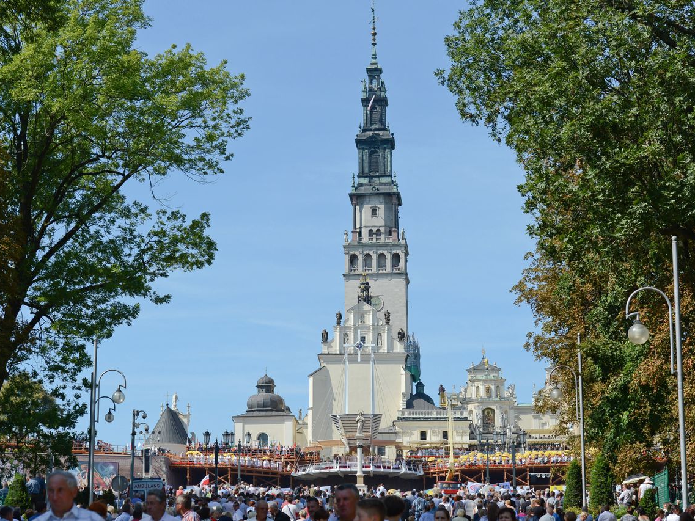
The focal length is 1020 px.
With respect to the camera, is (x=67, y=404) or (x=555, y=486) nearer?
(x=67, y=404)

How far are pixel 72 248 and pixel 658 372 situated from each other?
1690cm

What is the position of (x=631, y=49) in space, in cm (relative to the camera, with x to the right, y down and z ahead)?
(619, -462, 2228)

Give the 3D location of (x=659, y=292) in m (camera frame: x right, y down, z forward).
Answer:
(7.21, 0.75, 23.58)

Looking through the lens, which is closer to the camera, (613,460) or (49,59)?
(49,59)

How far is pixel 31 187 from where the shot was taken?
2835 centimetres

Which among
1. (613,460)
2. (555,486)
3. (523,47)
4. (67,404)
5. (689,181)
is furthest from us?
(555,486)

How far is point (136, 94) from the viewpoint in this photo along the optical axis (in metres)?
29.6

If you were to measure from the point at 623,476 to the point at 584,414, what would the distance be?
4.05m

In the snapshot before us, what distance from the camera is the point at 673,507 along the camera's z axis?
20959mm

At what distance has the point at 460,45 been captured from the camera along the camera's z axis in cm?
2832

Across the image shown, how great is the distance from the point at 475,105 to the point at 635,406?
35.6ft

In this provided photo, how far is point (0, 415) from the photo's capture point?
27.1 metres

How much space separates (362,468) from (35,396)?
28195 millimetres

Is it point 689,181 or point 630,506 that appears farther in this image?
point 630,506

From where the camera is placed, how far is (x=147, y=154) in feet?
97.6

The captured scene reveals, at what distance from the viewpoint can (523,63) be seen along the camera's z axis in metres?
25.0

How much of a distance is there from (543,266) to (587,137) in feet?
62.1

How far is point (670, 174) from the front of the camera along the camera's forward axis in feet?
70.1

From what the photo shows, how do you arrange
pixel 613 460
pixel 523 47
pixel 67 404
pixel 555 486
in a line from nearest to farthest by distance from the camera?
pixel 523 47, pixel 67 404, pixel 613 460, pixel 555 486

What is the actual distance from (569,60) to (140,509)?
48.2ft

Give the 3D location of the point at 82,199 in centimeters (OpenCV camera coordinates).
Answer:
(-792, -182, 3025)

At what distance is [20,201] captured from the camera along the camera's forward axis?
28887mm
